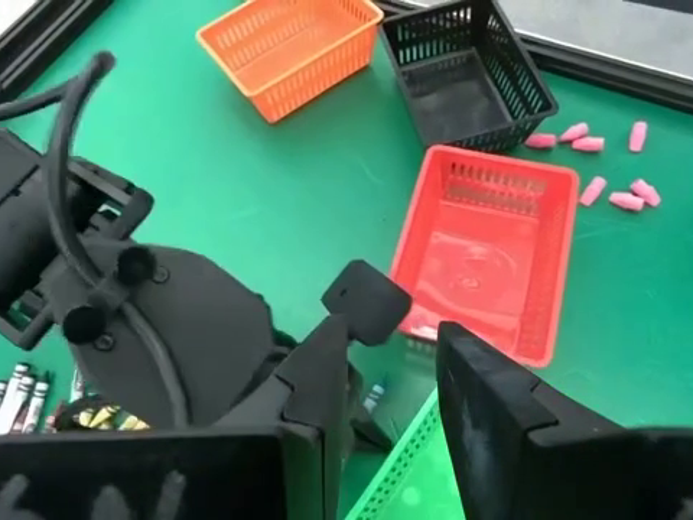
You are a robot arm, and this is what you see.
Determine the displacement, expressed in the gripper frame, that brings the fingertips to the green basket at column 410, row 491.
=> 3.2 centimeters right / 19.9 centimeters down / 14.5 centimeters forward
